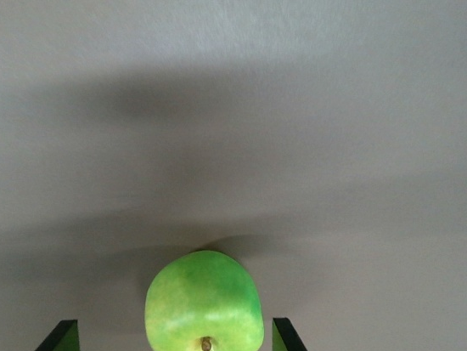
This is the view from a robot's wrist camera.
Is the apple near x=204, y=312 to your left, gripper-wise? Write 1 for yes and 0 for no.
Answer:
0
Is the apple near x=204, y=312 still farther away than 2 centimetres along the line the tool tip is pointing? Write 1 for yes and 0 for no.
Answer:
1
